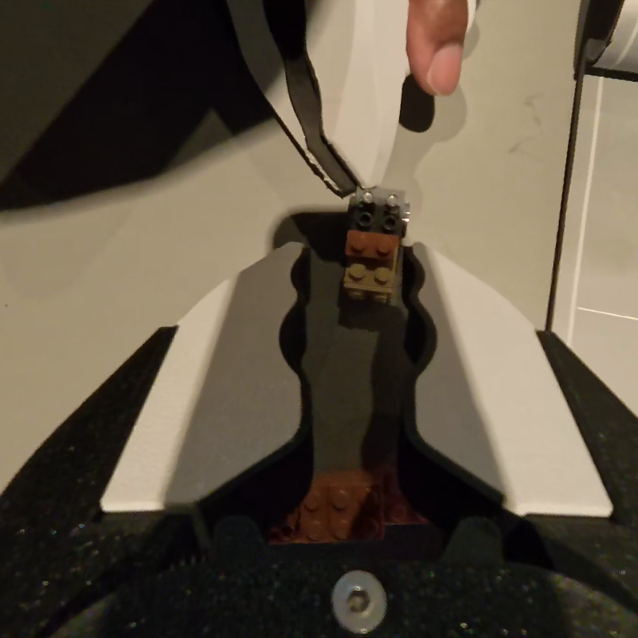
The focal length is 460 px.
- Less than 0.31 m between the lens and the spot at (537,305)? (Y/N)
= Y
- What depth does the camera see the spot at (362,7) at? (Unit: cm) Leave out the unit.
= 10.4
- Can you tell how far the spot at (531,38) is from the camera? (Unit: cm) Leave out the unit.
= 16.5
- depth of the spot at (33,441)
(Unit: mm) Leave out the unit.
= 174
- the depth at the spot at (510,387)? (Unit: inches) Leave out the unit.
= 3.1
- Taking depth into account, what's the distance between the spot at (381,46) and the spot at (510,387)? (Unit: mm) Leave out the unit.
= 89
